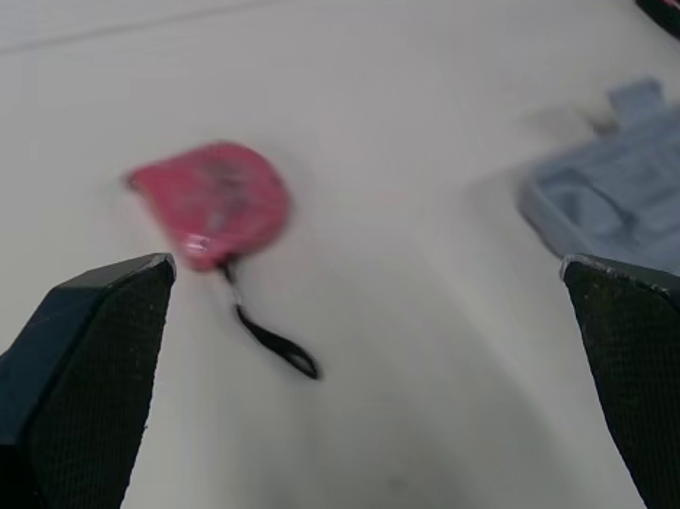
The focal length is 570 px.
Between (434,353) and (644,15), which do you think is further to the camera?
(644,15)

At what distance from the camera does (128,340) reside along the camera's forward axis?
3.12 inches

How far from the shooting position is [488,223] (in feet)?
0.916

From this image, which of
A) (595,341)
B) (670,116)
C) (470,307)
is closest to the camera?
(595,341)

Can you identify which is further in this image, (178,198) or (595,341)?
(178,198)

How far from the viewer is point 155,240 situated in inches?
9.70

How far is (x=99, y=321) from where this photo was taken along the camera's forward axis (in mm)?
70

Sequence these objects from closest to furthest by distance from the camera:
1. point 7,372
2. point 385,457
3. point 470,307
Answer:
point 7,372 < point 385,457 < point 470,307

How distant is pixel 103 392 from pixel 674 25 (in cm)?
47.1

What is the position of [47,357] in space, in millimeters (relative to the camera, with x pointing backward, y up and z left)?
(-62, -12, 33)

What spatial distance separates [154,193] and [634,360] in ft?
0.660

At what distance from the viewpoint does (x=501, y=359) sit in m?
0.239

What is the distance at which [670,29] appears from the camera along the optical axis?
0.412 m

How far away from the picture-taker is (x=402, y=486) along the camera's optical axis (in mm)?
202

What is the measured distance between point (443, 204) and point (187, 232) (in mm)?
126

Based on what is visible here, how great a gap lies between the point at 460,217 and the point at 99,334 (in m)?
0.229

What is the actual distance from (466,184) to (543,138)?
0.066 m

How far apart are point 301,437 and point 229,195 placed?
10.5 cm

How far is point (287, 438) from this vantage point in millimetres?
204

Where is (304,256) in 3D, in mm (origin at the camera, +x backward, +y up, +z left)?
(-254, -1, 16)

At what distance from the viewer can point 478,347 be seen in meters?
0.241

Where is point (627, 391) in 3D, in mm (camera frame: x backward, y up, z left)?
(-86, -20, -42)

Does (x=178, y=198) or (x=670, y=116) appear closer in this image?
(x=178, y=198)
